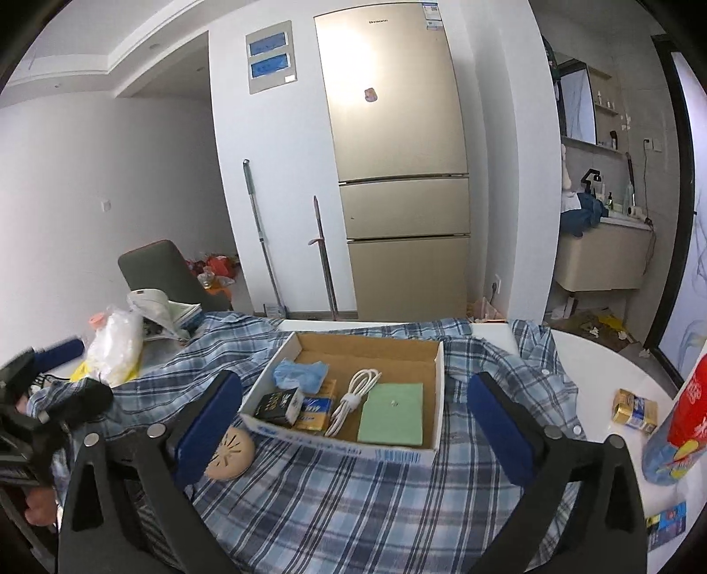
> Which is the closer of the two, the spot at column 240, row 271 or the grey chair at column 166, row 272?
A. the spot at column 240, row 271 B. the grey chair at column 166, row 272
B. the grey chair at column 166, row 272
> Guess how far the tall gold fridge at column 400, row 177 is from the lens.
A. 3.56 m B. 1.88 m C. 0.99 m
C. 0.99 m
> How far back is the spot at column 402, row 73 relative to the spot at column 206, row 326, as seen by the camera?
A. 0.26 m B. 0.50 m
A. 0.26 m
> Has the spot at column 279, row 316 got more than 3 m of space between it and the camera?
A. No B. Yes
A. No
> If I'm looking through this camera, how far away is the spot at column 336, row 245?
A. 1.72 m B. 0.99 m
A. 1.72 m
